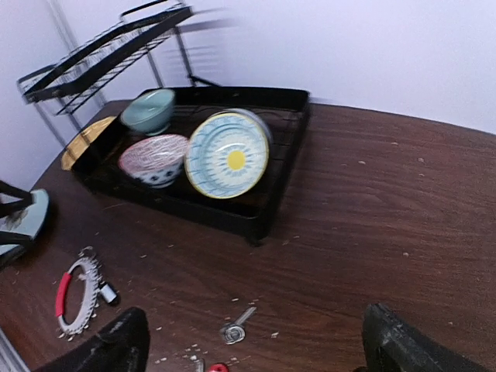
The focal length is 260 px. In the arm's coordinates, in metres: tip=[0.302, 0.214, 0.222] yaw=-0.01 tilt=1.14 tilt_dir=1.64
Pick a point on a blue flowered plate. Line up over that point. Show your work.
Blue flowered plate: pixel (226, 162)
Going straight down, the gripper lands at: (286, 357)
Error right in the image ≈ -0.070 m
Error up in the image ≈ 0.278 m
Image right, in the arm's axes = (cos(yaw), sin(yaw)) = (cos(-0.01), sin(-0.01)) = (1.000, -0.010)
Image up, in the arm's axes = (-sin(yaw), cos(yaw)) = (0.010, 1.000)
Move = error right * image right + error up * image up = -0.070 * (1.000, -0.010) + 0.278 * (0.010, 1.000) = (-0.067, 0.279) m
Target = tip + move = (0.302, 0.214) + (-0.067, 0.279) = (0.235, 0.493) m
Distance to move = sqrt((-0.067)^2 + 0.279^2) = 0.287 m
Lined up already (within 0.02 m)? 0.287 >= 0.02, so no
